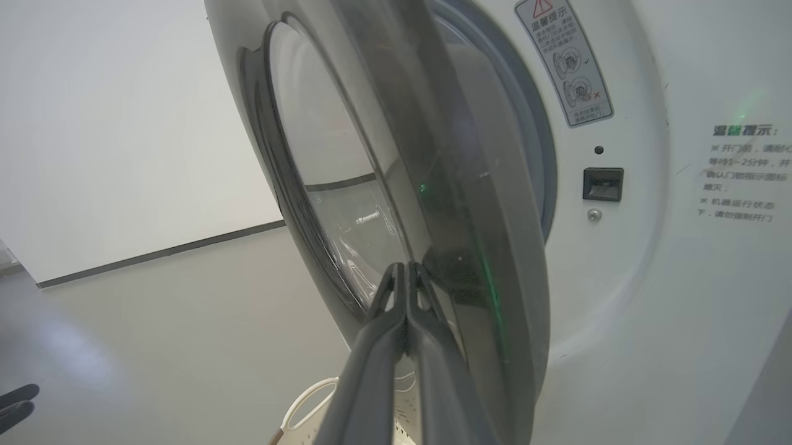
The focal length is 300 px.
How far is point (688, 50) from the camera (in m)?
0.13
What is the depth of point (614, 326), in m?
0.21
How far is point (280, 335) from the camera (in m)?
0.84
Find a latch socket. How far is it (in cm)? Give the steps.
Position in the image: (602, 184)
Endpoints: (602, 201), (603, 168)
Size in the image = √((603 − 602)² + (201 − 168)²) = 33 px
Physical size ≈ 2.1 cm
Depth = focal length × physical size / size in the image = 300 × 2.1 / 33 = 19.1 cm
